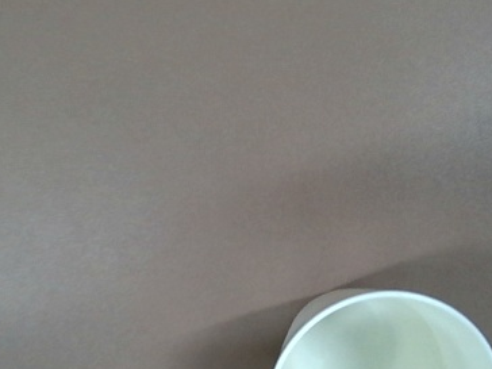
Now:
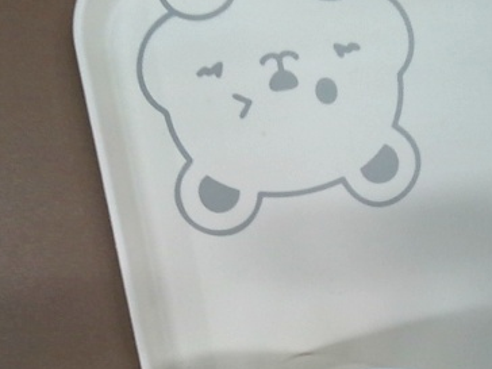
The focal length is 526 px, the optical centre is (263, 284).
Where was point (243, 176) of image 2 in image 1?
out of view
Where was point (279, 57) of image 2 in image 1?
out of view
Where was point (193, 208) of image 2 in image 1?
out of view
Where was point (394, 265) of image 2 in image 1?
out of view
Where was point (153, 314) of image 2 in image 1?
out of view
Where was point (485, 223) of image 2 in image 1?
out of view
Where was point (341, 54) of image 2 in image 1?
out of view
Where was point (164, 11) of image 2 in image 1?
out of view
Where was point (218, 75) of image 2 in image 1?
out of view
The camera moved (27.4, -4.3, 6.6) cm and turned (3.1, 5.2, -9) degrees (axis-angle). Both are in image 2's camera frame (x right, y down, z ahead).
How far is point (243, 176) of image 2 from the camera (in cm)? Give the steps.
Same point in image 1: out of view, so can't triangulate
Estimated depth ≈ 19.5 cm
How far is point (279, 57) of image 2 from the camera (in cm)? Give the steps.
Same point in image 1: out of view, so can't triangulate
Estimated depth ≈ 19.3 cm
